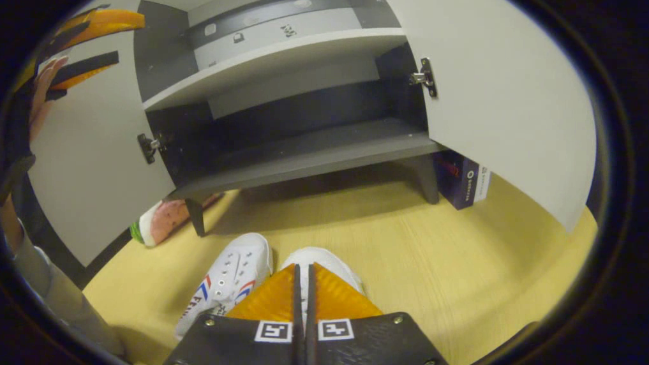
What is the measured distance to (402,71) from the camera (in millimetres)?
312

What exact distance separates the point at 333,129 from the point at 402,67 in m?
0.225

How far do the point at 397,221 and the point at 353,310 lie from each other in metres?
0.245

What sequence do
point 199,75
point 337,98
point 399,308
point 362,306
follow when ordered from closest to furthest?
point 362,306 < point 399,308 < point 199,75 < point 337,98

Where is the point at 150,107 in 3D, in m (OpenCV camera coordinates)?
(-0.293, -0.149, 0.233)

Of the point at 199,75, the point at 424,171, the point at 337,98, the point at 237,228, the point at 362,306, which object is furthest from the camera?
the point at 337,98

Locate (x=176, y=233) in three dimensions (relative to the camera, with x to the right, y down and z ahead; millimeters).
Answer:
(-348, 141, 381)

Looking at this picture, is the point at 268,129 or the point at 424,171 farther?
the point at 268,129

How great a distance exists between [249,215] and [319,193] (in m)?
0.159

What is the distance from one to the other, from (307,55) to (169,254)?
506 millimetres

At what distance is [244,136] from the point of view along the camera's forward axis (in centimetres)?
51.4

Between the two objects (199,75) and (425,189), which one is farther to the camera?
(425,189)

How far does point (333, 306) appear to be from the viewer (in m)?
0.086

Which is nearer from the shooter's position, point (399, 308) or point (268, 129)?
point (399, 308)

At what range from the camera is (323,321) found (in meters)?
0.066

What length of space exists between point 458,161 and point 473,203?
98 millimetres

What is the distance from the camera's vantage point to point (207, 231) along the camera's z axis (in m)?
0.374

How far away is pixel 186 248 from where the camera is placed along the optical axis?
0.324 metres

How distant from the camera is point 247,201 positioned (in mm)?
465

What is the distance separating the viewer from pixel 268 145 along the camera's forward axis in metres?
0.455

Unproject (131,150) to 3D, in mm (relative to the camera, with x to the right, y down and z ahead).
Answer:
(-294, -57, 206)

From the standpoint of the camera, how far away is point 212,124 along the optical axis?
18.95 inches

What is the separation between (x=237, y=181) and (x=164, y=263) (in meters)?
0.265
